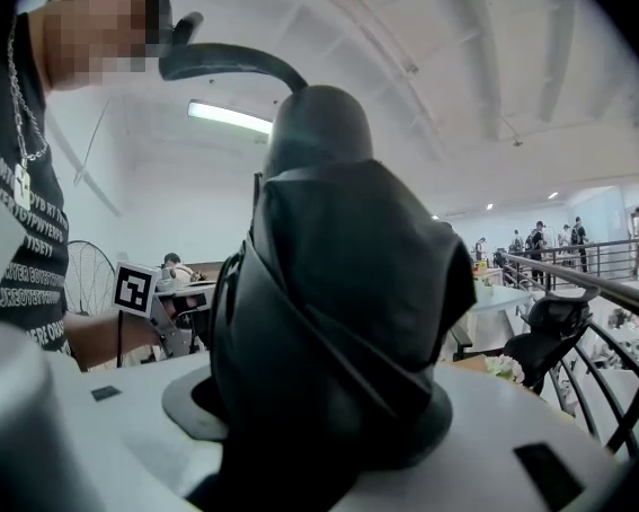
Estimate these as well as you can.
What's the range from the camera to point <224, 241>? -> Depth: 2.37 m.
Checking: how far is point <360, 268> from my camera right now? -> Its depth is about 0.07 m.
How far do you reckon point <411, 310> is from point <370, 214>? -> Approximately 0.05 m.
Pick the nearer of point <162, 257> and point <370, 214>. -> The closer one is point <370, 214>.
